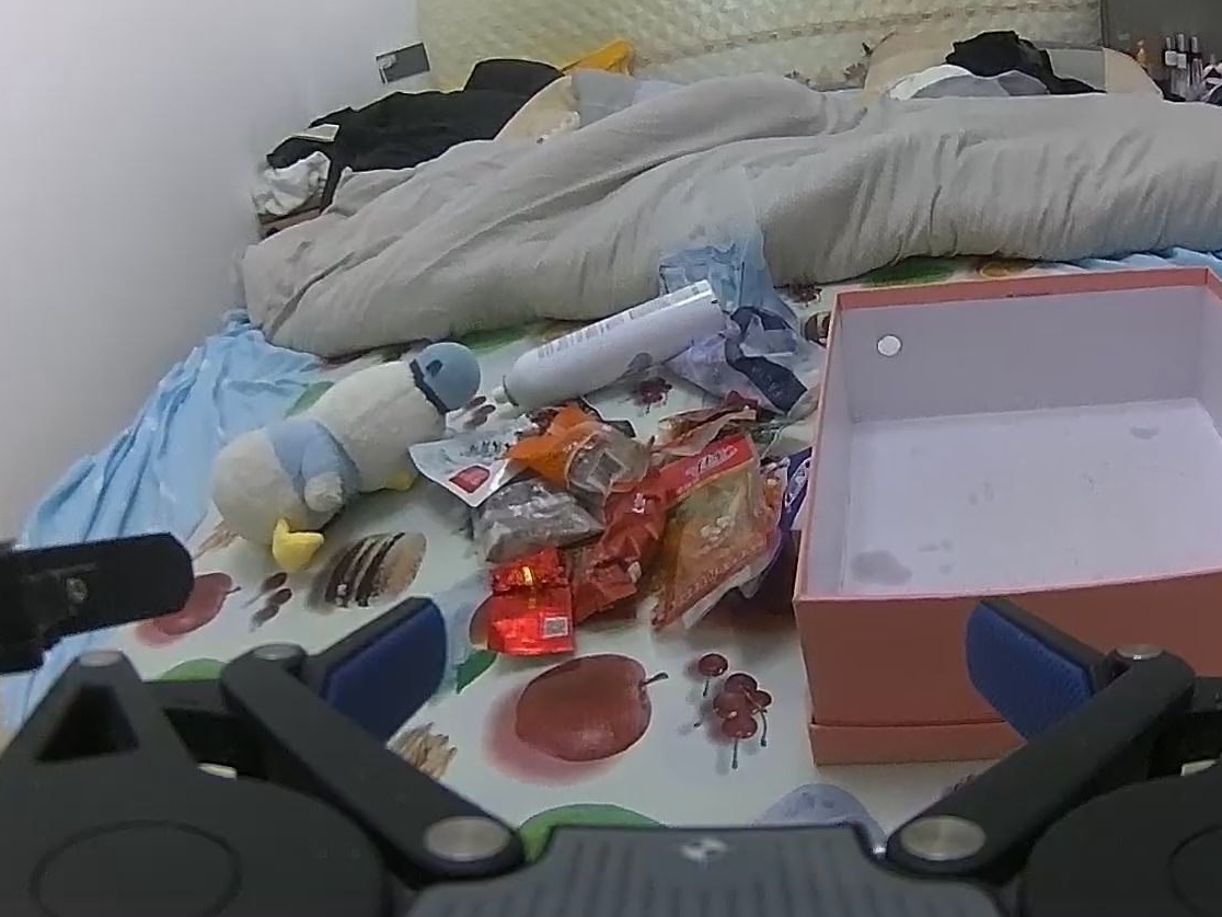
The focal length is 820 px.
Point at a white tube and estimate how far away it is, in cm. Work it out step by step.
Pixel: (648, 333)
Endpoints: (505, 392), (719, 306)
Apparent span = √((719 − 505)² + (392 − 306)²) = 231 px
Actual span ≈ 21.9 cm
Depth = focal length × actual span ÷ apparent span = 820 × 21.9 ÷ 231 = 77.7 cm
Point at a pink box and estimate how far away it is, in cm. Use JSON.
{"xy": [1105, 451], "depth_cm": 56.7}
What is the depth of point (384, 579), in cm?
59.6
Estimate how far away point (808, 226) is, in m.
0.886
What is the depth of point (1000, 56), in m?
1.524
